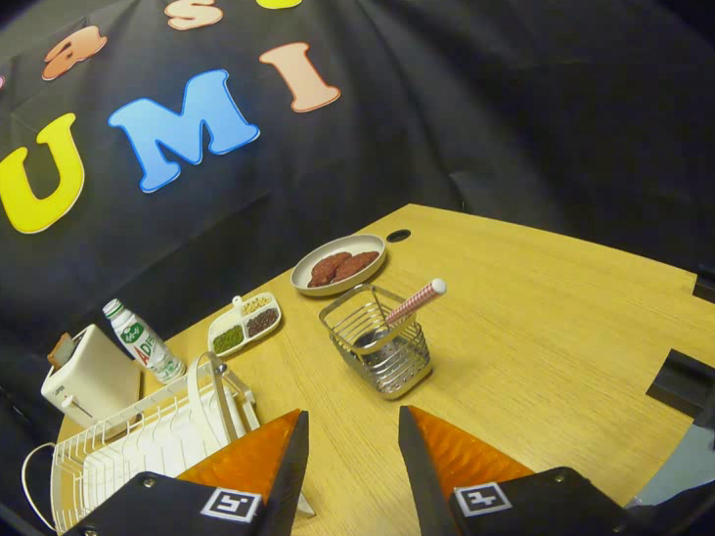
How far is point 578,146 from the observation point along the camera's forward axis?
63.9 cm

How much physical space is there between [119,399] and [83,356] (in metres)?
0.101

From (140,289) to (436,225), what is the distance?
750 millimetres

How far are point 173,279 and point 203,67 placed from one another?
27.37 inches

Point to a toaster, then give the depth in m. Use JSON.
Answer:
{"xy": [89, 378], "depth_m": 0.333}

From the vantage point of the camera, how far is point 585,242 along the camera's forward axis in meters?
0.384

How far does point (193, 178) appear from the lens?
2.359 feet

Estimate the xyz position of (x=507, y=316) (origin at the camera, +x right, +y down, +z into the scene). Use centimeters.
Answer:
(17.1, 6.1, 33.4)

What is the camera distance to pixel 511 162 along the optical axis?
0.852 metres

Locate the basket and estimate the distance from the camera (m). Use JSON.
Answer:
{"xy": [379, 343], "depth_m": 0.262}

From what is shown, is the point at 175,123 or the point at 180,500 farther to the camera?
the point at 175,123

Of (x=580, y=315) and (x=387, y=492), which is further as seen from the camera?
(x=580, y=315)

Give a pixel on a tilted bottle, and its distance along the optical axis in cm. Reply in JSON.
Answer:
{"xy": [143, 340], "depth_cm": 42.5}

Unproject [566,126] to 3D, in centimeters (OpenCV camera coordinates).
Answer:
(54.8, -43.8, 63.1)

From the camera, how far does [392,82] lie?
90.5cm

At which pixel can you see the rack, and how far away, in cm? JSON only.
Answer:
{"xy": [150, 441], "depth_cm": 32.5}

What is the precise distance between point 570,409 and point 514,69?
91.0cm

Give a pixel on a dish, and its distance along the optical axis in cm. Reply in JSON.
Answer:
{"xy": [339, 264], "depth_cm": 61.6}

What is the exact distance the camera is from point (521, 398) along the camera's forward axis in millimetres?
228

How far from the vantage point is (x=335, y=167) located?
0.897 metres

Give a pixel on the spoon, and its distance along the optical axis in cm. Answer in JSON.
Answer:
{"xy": [412, 304], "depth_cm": 25.4}

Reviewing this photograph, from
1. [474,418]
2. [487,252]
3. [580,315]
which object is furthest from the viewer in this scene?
[487,252]

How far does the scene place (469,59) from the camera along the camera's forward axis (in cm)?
70.4
